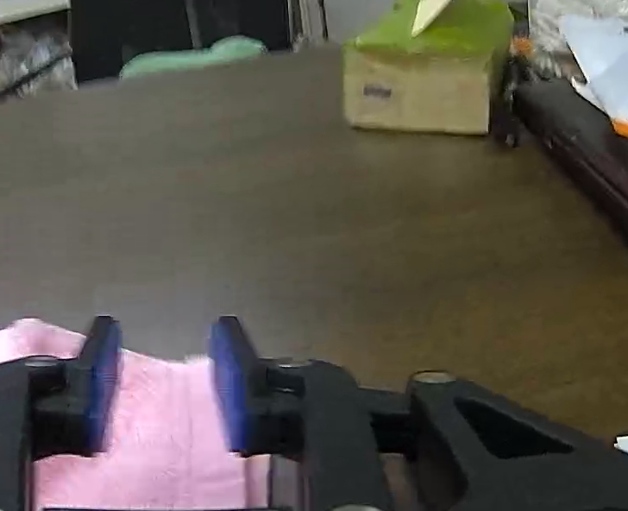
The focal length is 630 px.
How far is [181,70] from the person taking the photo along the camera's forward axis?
540 millimetres

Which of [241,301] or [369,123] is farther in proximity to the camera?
[369,123]

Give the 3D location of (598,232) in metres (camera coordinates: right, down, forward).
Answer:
(0.136, -0.007, 0.285)

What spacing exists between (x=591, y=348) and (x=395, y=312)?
7.9cm

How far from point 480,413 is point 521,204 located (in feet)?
0.794

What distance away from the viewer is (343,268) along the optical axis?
28.2cm

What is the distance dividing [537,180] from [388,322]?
0.448 ft

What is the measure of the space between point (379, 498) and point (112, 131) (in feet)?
1.368

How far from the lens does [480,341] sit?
0.774 feet

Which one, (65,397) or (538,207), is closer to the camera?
(65,397)

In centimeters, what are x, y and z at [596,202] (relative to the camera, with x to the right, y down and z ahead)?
(14.6, -2.3, 30.6)

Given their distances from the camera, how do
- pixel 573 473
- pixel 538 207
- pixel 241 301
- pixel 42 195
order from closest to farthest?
pixel 573 473, pixel 241 301, pixel 538 207, pixel 42 195

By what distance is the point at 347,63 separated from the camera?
389mm

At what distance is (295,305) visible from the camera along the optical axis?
0.860ft

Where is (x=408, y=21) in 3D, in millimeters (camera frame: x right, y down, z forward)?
(64, -145, 389)

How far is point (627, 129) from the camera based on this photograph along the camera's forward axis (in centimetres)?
26.0

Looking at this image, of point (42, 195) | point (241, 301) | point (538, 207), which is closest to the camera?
point (241, 301)

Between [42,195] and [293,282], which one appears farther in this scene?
[42,195]

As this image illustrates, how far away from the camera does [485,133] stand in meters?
0.379

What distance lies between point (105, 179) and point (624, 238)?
0.291 m

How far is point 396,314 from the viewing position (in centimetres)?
25.3

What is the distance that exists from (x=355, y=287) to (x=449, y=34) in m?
0.187

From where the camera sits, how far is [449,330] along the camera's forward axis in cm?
24.3
